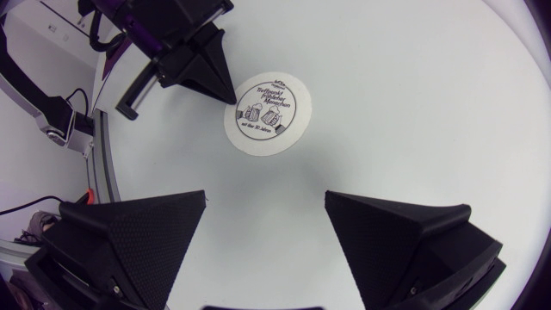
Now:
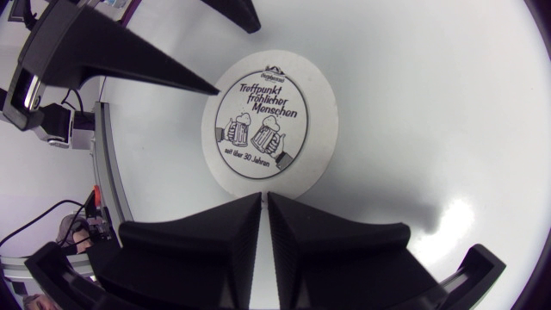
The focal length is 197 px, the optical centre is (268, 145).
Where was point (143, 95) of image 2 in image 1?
[158, 117]
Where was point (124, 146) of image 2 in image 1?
[127, 158]
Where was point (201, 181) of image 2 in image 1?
[218, 193]
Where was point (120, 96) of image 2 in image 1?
hidden
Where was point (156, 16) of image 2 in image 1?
hidden
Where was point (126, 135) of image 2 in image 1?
[131, 149]
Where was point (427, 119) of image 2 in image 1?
[371, 161]
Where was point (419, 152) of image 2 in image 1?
[365, 179]
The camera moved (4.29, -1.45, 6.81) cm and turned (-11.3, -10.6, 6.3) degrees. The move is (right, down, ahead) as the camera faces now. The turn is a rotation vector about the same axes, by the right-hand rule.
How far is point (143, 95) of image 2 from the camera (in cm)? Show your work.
Same point in image 1: (158, 117)
Lens distortion: too large to triangulate
Estimated depth: about 22.5 cm
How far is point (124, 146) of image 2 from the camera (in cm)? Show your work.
Same point in image 1: (127, 158)
Lens distortion: too large to triangulate
Estimated depth: about 26.0 cm
